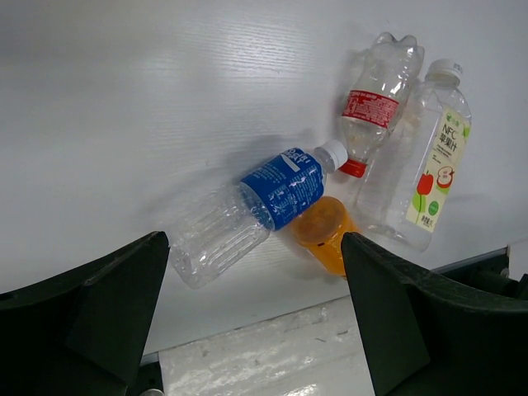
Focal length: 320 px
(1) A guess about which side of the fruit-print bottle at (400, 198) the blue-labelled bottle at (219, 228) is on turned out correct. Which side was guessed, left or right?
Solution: left
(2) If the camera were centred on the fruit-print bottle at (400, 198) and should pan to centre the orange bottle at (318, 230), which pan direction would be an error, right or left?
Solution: right
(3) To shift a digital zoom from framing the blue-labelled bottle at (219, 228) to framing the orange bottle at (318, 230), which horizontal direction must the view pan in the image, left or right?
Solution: right
